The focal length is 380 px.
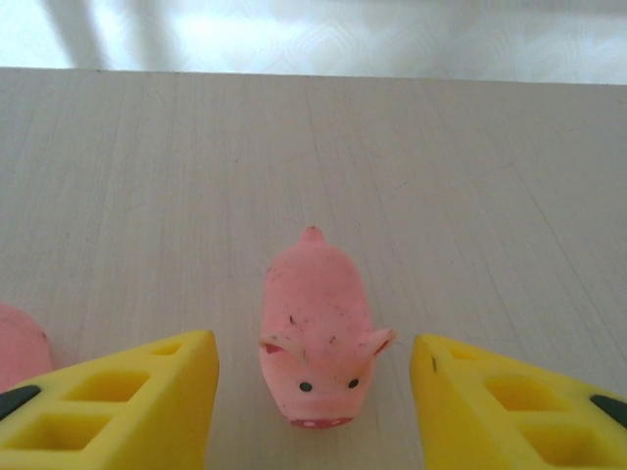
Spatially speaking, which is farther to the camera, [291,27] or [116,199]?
[291,27]

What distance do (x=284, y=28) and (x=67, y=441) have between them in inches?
10.44

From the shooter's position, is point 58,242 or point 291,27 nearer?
point 58,242

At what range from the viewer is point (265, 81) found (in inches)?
7.06

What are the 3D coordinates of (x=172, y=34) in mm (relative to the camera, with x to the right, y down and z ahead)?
(-93, -133, 254)

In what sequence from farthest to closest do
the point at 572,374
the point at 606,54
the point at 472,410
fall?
1. the point at 606,54
2. the point at 572,374
3. the point at 472,410

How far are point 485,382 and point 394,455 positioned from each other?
4.6cm

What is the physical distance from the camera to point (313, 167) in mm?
153

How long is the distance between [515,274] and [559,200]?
50 millimetres

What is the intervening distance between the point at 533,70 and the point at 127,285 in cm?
35.2

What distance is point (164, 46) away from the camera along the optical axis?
0.259 meters

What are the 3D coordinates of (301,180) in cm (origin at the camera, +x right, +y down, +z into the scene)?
(-0.4, -2.0, 14.9)

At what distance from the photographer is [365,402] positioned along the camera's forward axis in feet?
0.351

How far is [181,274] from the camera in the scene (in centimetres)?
12.1

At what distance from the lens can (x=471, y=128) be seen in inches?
7.12

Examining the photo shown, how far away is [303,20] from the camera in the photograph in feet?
0.844

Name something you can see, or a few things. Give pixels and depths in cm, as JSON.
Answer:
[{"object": "pink pig", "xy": [314, 332], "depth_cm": 8.8}]

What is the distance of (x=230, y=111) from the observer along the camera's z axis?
0.542ft
